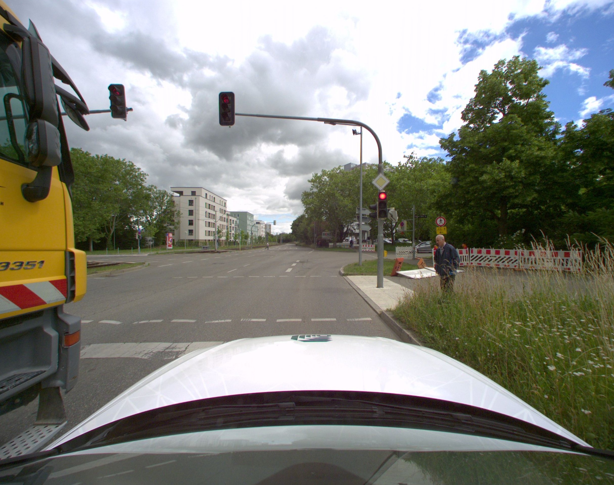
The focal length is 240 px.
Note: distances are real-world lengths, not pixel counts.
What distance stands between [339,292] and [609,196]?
14.7m

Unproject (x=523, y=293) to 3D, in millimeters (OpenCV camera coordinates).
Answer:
(3021, 701, 3399)

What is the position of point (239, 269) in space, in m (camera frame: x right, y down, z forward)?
(-3.78, 1.52, 13.71)

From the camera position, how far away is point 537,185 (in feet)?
41.4

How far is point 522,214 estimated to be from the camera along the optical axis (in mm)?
16447

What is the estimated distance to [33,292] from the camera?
1.48 m

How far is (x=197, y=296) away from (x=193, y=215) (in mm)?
71692

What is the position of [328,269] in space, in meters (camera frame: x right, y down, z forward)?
(1.19, 1.47, 13.65)

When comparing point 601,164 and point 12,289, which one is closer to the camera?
point 12,289

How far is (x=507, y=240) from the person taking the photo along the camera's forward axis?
46.1ft

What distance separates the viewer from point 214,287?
8.44m

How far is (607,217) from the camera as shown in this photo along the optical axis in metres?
10.1

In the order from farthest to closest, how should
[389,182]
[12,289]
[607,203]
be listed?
[607,203], [389,182], [12,289]

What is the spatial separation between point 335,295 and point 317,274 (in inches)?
176

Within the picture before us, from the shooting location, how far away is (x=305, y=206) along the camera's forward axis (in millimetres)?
45868

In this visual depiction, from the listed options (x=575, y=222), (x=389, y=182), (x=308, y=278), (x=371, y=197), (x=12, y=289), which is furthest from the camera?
(x=371, y=197)

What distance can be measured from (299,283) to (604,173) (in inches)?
638

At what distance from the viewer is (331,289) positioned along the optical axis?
313 inches

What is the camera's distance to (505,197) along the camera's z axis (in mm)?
15166

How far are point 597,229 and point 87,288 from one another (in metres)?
19.8

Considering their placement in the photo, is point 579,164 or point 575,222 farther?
point 575,222

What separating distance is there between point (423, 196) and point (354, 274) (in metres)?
23.9

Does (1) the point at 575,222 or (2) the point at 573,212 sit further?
(1) the point at 575,222
